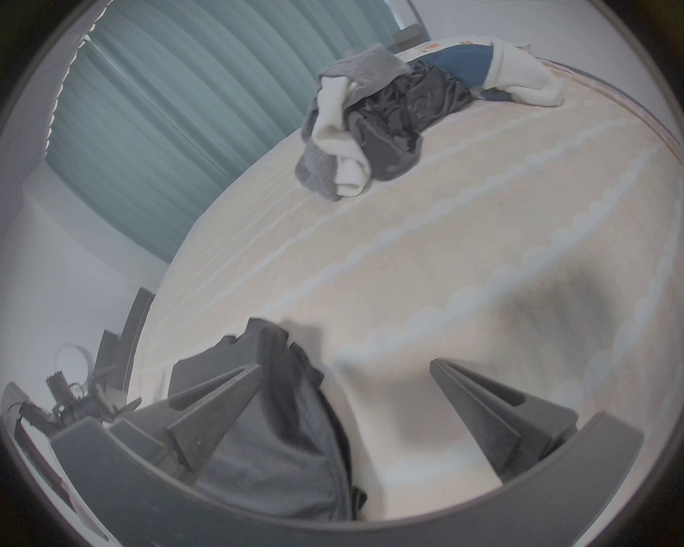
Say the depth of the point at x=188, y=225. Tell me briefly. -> Relative to the camera, the point at x=188, y=225 sits at a depth of 157.0 centimetres.
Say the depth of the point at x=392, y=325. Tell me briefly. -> Relative to the camera, the point at x=392, y=325 sits at a depth of 11.5 centimetres.
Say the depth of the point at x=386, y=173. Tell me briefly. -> Relative to the camera, the point at x=386, y=173 sits at a depth of 18.6 centimetres.
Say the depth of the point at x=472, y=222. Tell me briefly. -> Relative to the camera, the point at x=472, y=222 sits at a depth of 11.8 centimetres.
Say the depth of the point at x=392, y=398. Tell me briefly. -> Relative to the camera, the point at x=392, y=398 sits at a depth of 9.2 centimetres.
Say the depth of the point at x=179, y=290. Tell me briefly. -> Relative to the camera, the point at x=179, y=290 sits at a depth of 46.1 centimetres.
